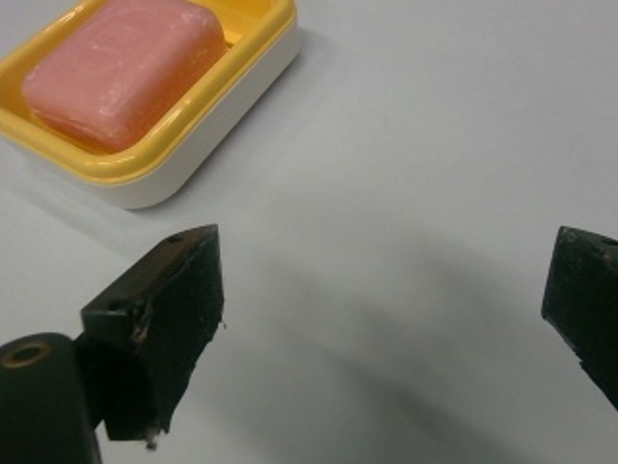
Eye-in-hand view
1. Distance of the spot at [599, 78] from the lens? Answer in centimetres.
20.5 centimetres
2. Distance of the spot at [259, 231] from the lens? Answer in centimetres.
18.0 centimetres
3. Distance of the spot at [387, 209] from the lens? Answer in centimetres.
18.0 centimetres
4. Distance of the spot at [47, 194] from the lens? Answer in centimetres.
19.9 centimetres
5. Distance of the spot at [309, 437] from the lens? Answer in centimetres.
14.2 centimetres
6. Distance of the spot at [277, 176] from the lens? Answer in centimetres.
19.3 centimetres
